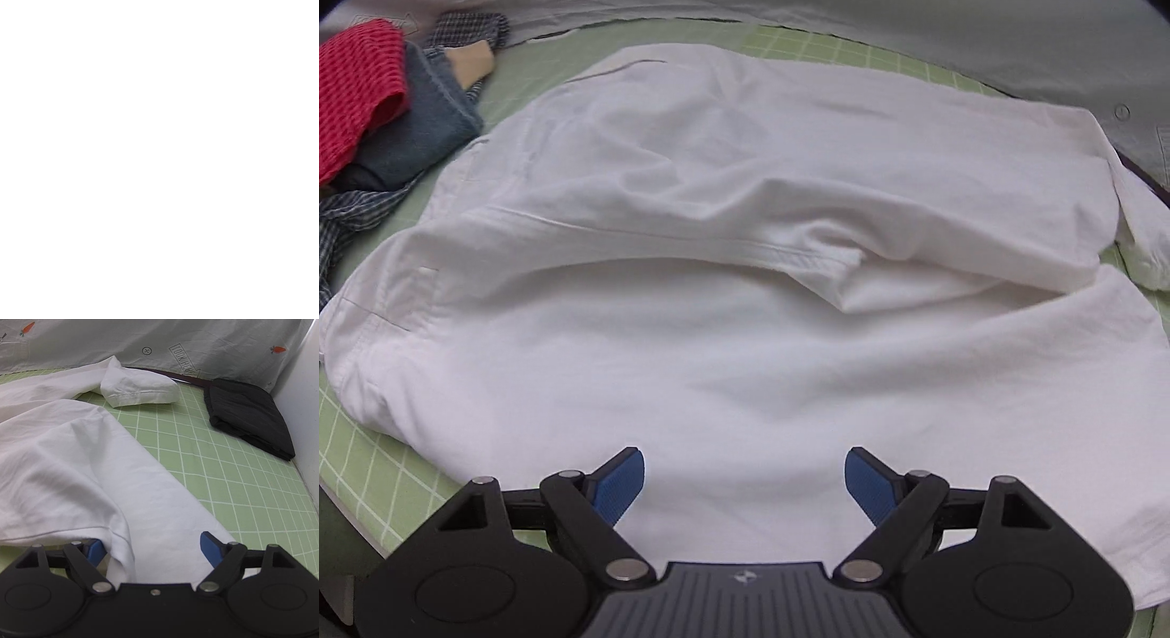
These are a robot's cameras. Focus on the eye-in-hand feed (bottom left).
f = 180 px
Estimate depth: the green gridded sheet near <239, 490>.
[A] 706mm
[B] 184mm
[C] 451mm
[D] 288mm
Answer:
[D]
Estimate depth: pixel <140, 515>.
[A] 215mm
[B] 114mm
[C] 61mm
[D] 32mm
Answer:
[A]
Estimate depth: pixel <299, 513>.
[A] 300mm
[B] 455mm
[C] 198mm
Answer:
[A]
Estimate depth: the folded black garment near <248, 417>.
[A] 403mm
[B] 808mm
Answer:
[A]
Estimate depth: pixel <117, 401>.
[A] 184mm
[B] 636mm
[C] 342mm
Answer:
[C]
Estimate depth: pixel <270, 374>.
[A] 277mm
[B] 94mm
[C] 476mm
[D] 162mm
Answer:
[C]
